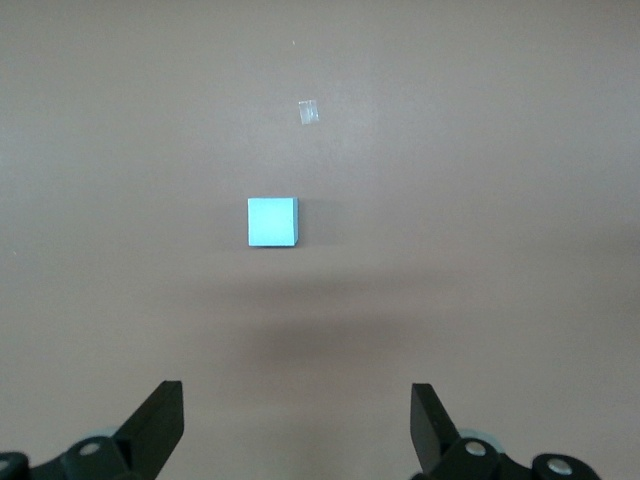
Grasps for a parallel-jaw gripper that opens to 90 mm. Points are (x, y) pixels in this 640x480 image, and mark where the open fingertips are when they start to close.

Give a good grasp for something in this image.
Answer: [[245, 220], [303, 219]]

